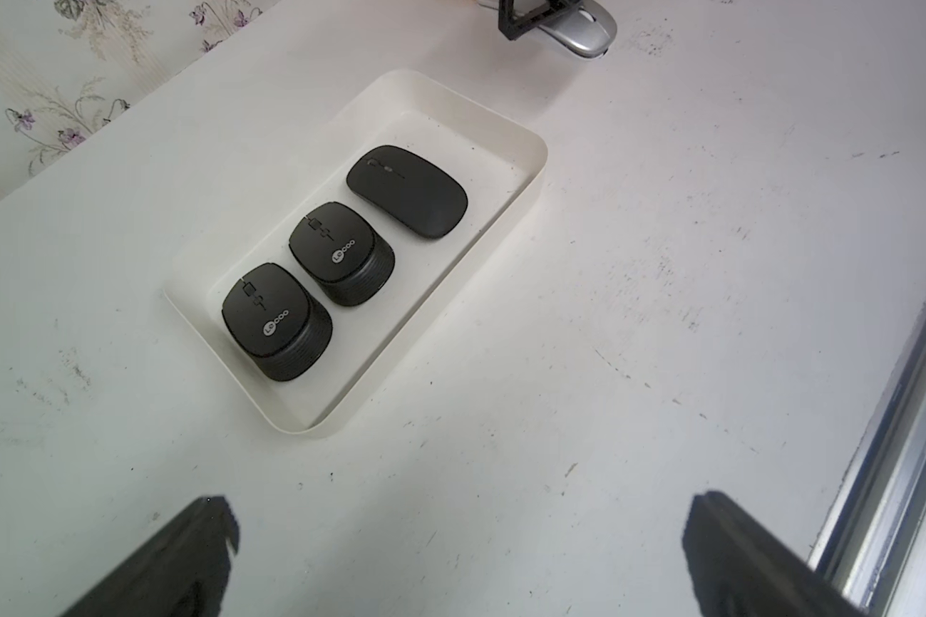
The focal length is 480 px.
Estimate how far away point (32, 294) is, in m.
0.42
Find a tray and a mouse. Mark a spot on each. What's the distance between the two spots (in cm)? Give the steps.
Tray: at (409, 112), depth ~ 46.7 cm
Mouse: at (391, 177), depth ~ 39.9 cm
Offset across the image ~ 6.9 cm
Depth offset = 46.7 - 39.9 = 6.8 cm
Total distance = sqrt(offset across the image**2 + depth offset**2) = sqrt(6.9**2 + 6.8**2) = 9.7 cm
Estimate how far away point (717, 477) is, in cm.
27.6
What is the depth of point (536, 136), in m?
0.38
